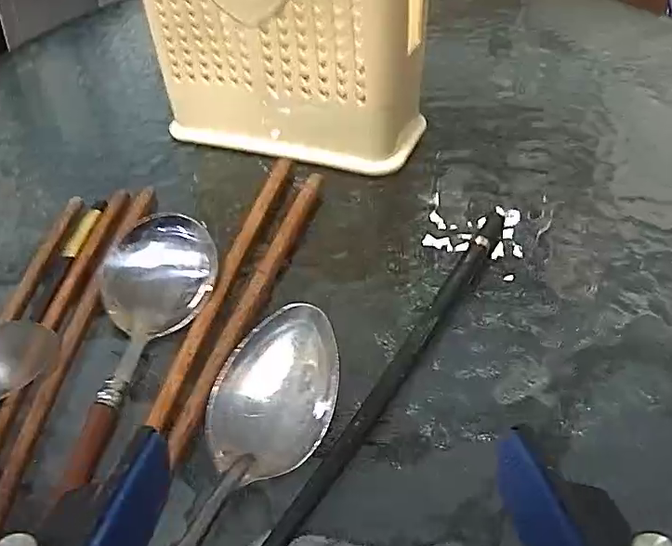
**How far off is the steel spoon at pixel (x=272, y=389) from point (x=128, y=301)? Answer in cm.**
Just about 7.3 cm.

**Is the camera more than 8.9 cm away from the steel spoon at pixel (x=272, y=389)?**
Yes.

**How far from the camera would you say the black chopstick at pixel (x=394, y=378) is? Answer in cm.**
18.4 cm from the camera.

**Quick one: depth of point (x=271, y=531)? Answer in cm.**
Roughly 14.7 cm.

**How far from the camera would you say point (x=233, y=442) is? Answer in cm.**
It's 15.9 cm away.

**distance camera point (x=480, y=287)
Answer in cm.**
Estimated at 21.4 cm.

